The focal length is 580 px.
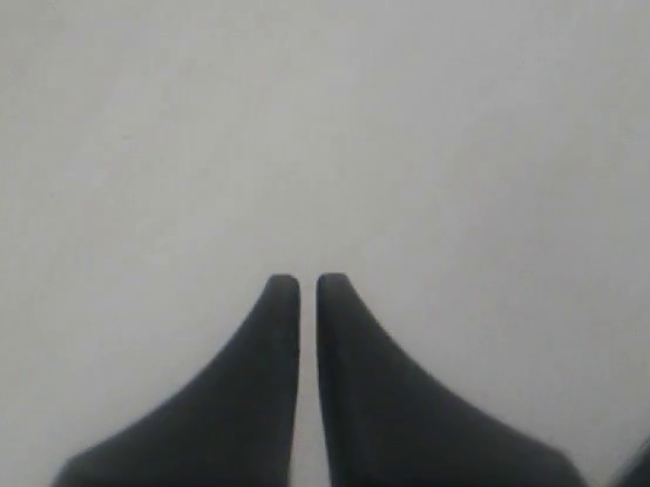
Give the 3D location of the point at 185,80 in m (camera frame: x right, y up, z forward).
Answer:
(-0.052, 0.061, 0.210)

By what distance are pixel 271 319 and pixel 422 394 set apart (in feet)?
0.11

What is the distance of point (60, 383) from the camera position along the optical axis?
8.62 inches

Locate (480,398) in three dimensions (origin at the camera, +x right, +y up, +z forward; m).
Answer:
(0.059, -0.058, 0.226)

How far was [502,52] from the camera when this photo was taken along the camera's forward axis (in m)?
0.21

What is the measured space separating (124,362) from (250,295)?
53mm

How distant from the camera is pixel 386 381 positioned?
3.36 inches

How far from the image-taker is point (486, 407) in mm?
226

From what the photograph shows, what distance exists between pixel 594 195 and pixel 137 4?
18.3 centimetres

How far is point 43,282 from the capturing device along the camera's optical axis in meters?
0.21

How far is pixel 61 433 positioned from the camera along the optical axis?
221 millimetres

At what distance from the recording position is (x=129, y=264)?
21.6 centimetres

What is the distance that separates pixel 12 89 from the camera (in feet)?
0.68

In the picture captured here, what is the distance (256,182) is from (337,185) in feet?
0.10

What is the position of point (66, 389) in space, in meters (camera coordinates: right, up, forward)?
(-0.097, -0.054, 0.219)

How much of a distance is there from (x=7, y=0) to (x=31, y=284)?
10.4cm

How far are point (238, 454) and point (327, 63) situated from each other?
17.4 cm

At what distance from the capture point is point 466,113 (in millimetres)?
216
